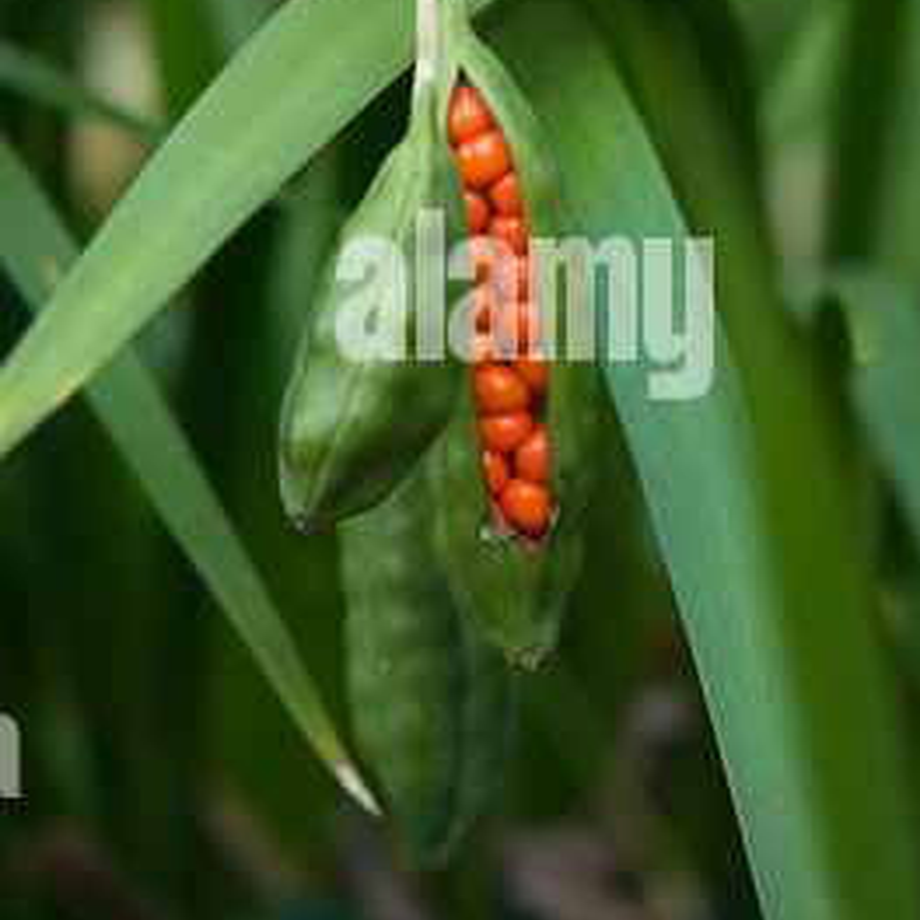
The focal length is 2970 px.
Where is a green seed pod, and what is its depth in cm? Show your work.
Position in the image: (456, 463)
Endpoints: (505, 71), (512, 659)
Apparent size = √((512 - 505)² + (659 - 71)²) = 588 px
Real size ≈ 6.2 cm
Distance from the camera = focal length · real size / apparent size = 2970 · 6.2 / 588 = 31.3 cm
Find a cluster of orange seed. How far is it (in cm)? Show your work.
Position in the image: (505, 323)
Endpoints: (470, 85), (529, 554)
Apparent size = √((529 - 470)² + (554 - 85)²) = 473 px
Real size ≈ 4.9 cm
Distance from the camera = focal length · real size / apparent size = 2970 · 4.9 / 473 = 30.8 cm
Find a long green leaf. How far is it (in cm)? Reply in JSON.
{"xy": [760, 634], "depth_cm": 32.0}
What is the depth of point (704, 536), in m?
0.321
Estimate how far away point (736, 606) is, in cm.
32.0
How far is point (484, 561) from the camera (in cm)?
31.2
